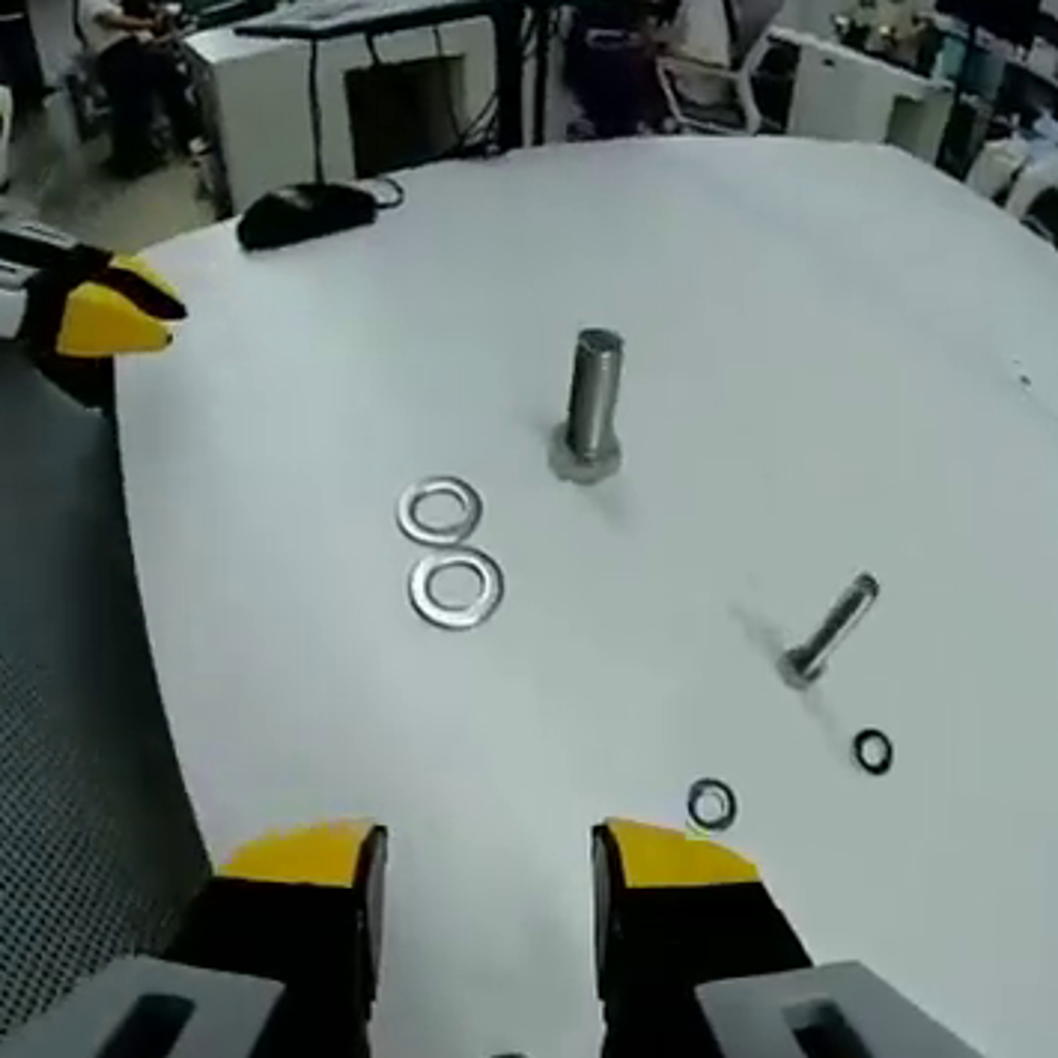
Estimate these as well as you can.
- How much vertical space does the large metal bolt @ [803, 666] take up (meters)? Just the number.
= 0.057
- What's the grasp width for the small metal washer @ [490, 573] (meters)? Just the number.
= 0.035
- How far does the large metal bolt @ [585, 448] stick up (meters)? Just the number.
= 0.067
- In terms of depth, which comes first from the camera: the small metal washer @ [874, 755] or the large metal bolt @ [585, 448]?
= small metal washer
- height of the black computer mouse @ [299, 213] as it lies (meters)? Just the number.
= 0.031
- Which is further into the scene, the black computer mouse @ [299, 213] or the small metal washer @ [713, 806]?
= black computer mouse
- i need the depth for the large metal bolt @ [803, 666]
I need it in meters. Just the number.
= 0.202
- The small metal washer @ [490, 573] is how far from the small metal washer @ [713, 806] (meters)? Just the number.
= 0.120
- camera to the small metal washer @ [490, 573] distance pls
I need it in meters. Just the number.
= 0.243
